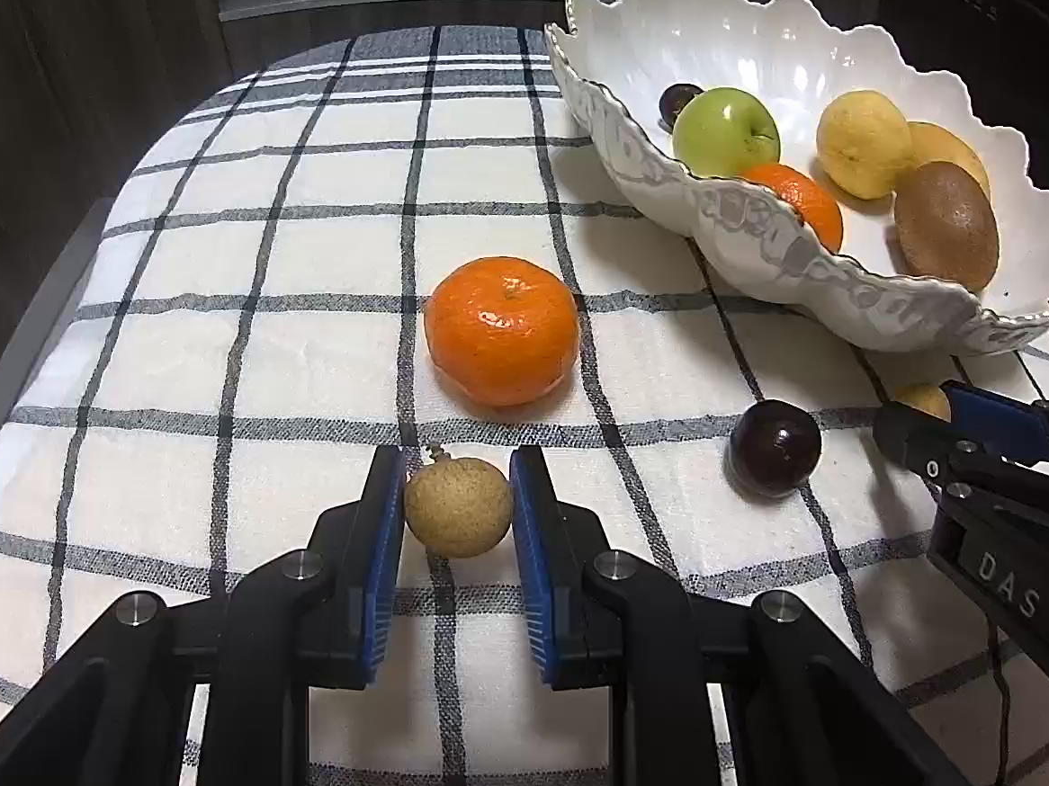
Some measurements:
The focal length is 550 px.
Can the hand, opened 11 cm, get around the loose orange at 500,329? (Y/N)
Y
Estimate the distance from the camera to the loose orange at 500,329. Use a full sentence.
As far as I can tell, the loose orange at 500,329 is 15.1 cm from the camera.
